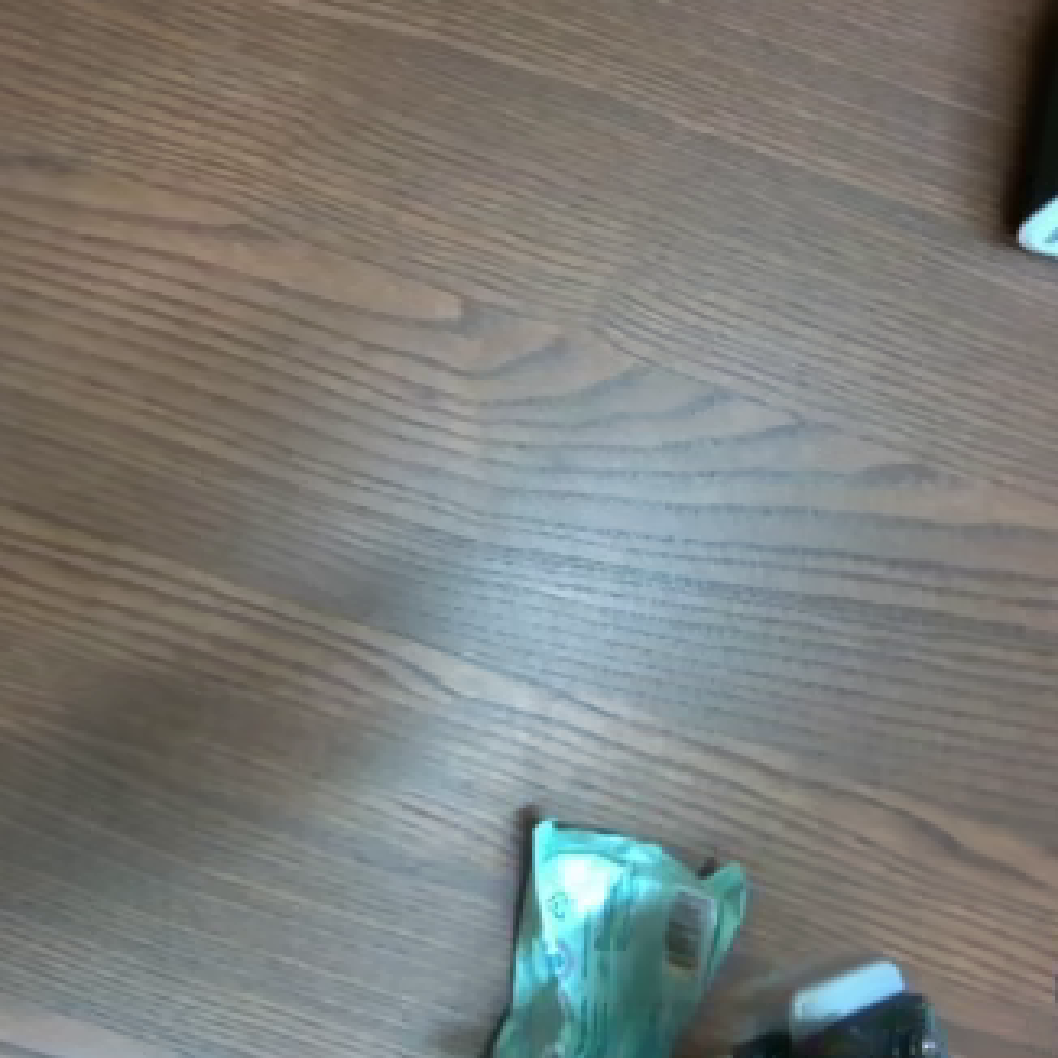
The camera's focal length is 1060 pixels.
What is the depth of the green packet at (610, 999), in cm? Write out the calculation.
True size ≈ 5.9 cm
Edge pixels: (513, 977), (687, 1018)
Size in pixels = √((687 − 513)² + (1018 − 977)²) = 179 px
Distance from the camera = focal length × true size / size in pixels = 1060 × 5.9 / 179 = 34.9 cm
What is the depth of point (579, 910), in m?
0.354
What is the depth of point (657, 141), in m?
0.386
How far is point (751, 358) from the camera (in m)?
0.387
